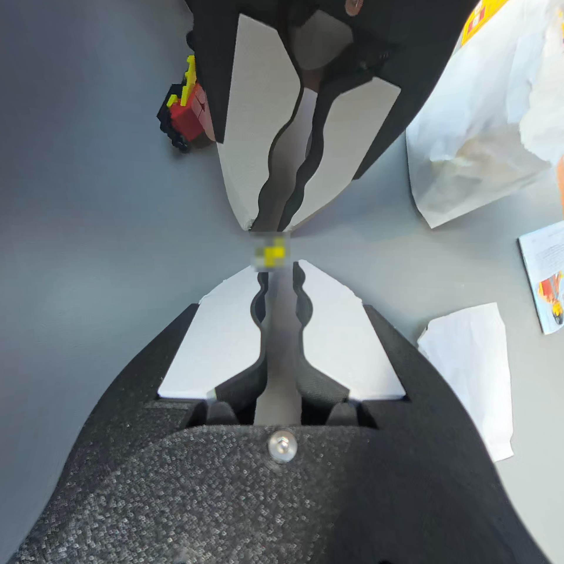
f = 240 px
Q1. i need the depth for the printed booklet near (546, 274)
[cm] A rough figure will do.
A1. 25cm

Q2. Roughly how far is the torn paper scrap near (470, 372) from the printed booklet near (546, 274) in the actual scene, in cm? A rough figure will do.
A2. 16cm

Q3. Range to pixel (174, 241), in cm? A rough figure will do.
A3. 14cm

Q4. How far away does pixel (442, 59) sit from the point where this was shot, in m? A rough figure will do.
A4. 0.09m

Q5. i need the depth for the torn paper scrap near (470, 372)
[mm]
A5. 194mm

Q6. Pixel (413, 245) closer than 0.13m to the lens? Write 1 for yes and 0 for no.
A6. 0

